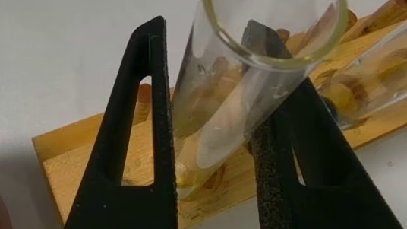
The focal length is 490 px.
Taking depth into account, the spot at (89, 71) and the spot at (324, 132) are 6.8 inches apart.
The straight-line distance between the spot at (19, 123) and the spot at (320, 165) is 6.9 inches.
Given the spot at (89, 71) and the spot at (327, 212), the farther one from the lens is the spot at (89, 71).
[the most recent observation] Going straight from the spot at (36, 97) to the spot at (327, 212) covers 7.4 inches.
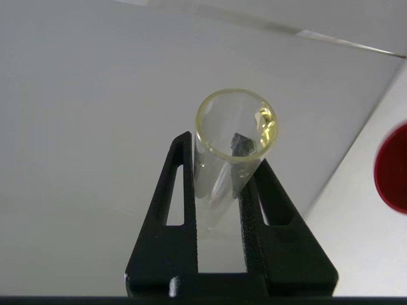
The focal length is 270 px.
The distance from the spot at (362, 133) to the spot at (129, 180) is 15.6 inches.
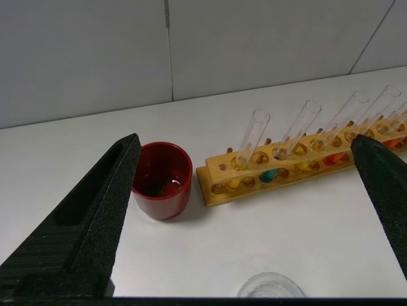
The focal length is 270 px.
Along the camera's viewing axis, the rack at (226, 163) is 13.9 inches out.
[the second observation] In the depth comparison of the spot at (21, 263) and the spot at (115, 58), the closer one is the spot at (115, 58).
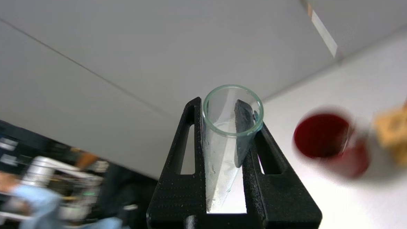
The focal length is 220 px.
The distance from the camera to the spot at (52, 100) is 23.7 inches.
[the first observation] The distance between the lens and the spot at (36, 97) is 9.4 inches.
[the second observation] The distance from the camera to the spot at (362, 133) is 16.8 inches.
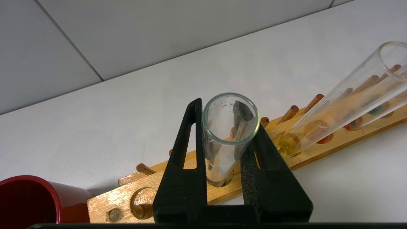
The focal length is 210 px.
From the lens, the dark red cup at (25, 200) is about 7.3 inches away.
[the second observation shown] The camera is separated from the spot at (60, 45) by 14.3 inches.
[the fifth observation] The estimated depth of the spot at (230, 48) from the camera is 12.8 inches.
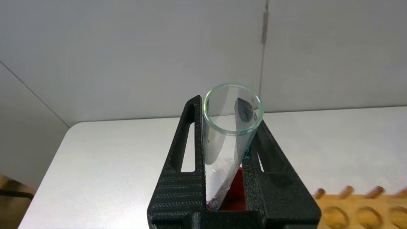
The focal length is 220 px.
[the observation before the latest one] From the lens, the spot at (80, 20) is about 9.0 inches away.
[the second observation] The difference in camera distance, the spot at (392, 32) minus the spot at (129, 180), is -5.9 inches.
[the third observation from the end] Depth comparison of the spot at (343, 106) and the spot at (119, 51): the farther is the spot at (119, 51).
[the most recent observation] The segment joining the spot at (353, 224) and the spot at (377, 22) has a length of 9.5 inches.
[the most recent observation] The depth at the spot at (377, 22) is 10.9 inches.
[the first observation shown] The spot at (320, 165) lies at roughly 3.7 inches from the camera.
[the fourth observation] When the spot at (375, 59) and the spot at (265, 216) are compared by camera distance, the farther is the spot at (375, 59).
